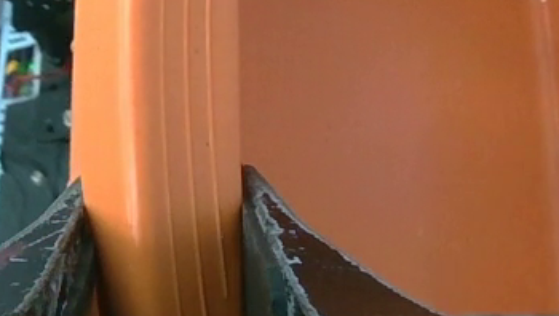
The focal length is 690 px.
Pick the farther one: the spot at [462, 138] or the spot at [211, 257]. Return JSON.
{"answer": "spot at [462, 138]"}

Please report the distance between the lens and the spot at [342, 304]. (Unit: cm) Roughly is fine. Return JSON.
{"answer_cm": 8}

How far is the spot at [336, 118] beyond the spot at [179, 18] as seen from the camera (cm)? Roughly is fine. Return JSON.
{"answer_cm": 13}

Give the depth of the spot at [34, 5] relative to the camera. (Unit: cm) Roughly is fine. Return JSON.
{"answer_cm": 48}

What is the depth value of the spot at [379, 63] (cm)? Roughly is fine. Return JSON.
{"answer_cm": 26}

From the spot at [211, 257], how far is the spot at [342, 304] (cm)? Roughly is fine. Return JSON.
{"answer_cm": 4}

